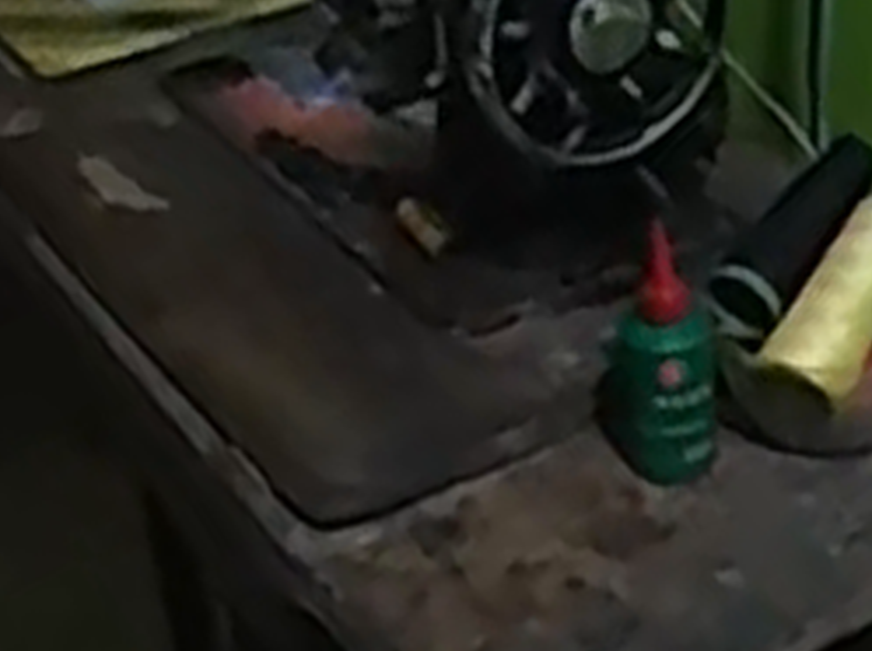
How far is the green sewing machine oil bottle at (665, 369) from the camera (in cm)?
96.4
